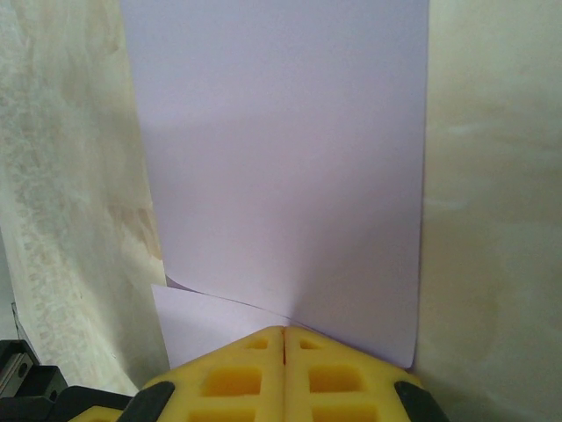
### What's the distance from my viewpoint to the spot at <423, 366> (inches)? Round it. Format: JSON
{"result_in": 3}

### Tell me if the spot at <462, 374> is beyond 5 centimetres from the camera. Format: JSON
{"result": true}

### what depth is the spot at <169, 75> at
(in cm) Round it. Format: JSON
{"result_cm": 11}

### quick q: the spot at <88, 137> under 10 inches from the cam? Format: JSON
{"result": true}

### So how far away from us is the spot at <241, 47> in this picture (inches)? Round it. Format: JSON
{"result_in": 3}

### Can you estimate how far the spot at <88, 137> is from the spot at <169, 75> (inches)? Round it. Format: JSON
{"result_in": 4}

